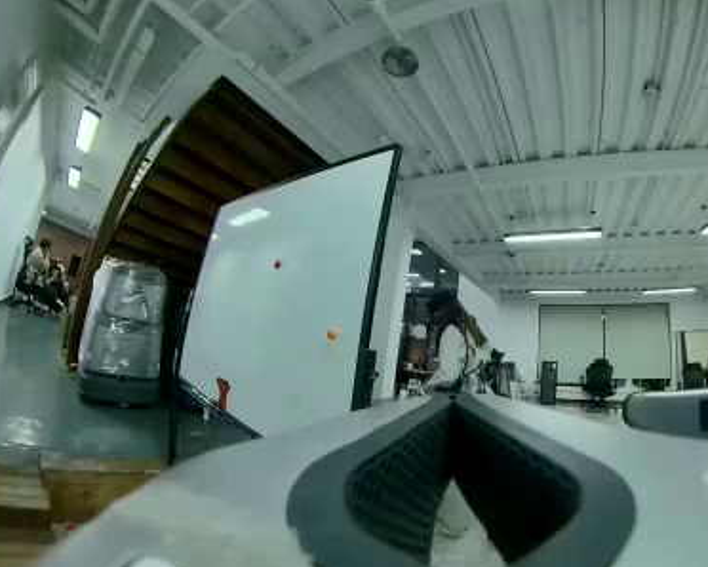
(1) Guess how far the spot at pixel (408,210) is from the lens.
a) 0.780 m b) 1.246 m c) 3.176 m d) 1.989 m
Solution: c
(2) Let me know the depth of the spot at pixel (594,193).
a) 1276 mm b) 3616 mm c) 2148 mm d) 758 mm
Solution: c
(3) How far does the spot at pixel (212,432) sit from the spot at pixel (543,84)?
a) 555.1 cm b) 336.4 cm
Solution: b
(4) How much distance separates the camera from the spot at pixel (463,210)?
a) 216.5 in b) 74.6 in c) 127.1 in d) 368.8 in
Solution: c
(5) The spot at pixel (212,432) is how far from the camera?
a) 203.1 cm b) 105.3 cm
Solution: a
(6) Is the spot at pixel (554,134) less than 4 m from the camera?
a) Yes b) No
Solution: a
